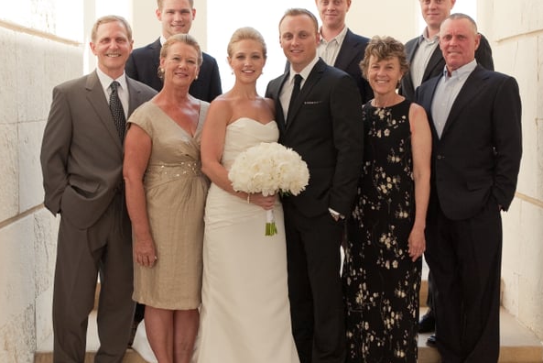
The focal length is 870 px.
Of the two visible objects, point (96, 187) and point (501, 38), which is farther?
point (501, 38)

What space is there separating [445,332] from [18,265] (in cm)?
232

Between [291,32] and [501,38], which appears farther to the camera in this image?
[501,38]

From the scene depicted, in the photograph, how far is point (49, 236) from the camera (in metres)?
5.40

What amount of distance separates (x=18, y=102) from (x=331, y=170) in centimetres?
172

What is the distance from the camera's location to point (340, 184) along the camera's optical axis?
4280mm

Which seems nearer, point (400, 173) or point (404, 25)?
point (400, 173)

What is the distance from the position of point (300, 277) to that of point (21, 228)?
60.4 inches

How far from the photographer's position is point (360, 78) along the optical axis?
4.87 metres

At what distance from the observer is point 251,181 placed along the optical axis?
411 centimetres

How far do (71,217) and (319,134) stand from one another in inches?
52.7

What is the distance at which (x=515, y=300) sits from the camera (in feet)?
18.3

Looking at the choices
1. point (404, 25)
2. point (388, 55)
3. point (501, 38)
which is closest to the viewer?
point (388, 55)

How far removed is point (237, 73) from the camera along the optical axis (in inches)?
169

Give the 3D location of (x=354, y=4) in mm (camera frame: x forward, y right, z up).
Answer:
(9183, 891, 1895)

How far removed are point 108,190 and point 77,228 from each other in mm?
265

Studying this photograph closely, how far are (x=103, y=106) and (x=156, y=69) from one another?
0.83 metres

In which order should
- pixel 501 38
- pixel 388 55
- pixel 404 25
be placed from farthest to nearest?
pixel 404 25
pixel 501 38
pixel 388 55

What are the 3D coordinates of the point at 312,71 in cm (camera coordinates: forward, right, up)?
(436, 21, 55)

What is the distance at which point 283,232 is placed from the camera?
4.46 metres

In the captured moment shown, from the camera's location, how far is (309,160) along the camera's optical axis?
14.2ft

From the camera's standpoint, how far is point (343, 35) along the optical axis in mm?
4920

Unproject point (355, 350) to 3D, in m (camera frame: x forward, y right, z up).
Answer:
(4.55, 0.44, -0.88)
